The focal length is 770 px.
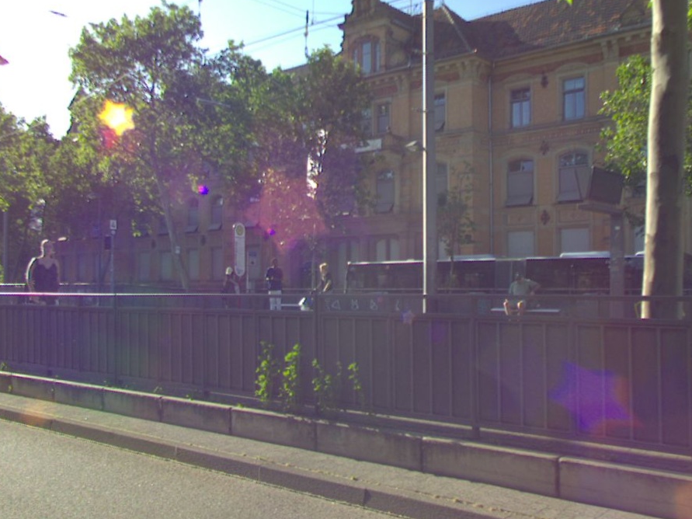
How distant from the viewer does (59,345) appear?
8.63 meters

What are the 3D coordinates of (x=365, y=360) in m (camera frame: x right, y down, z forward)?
(0.14, 0.74, 5.80)

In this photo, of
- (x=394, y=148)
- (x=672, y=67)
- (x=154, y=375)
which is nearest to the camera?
(x=672, y=67)

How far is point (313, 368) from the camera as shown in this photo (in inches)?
239

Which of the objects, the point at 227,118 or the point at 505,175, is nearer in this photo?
the point at 227,118

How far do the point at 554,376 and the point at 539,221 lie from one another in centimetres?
4005

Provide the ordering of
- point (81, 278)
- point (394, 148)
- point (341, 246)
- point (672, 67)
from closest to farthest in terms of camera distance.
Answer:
point (672, 67), point (394, 148), point (341, 246), point (81, 278)

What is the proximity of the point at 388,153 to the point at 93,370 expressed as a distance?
39.1m

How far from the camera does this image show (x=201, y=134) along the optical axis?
38.9 meters

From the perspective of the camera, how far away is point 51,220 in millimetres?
57772

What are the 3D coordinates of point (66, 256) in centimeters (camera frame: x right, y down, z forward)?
(-2659, -28, 7332)

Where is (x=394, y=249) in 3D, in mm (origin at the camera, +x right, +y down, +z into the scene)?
(3037, -645, 47969)

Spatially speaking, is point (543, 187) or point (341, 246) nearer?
point (543, 187)

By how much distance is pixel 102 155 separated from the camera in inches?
1627

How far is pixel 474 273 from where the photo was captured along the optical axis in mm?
37407

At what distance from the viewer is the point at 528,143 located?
145 feet

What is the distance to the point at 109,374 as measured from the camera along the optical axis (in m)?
7.88

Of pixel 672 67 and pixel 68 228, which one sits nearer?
pixel 672 67

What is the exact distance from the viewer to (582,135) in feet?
138

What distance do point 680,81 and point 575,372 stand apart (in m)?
1.98

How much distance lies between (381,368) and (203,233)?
58.4 meters

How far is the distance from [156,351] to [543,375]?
395 cm

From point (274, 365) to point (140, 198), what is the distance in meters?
44.0
